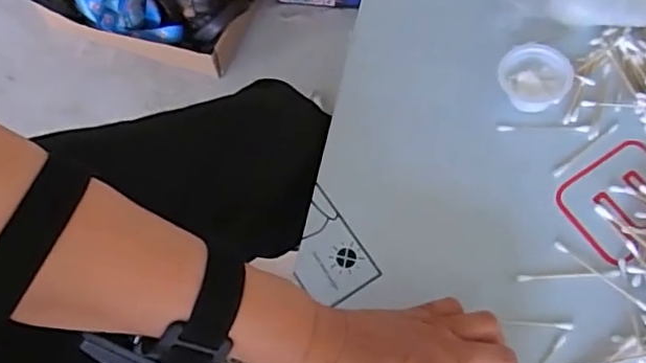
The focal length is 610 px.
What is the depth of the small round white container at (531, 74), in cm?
47.9
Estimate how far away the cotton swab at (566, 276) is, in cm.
42.3
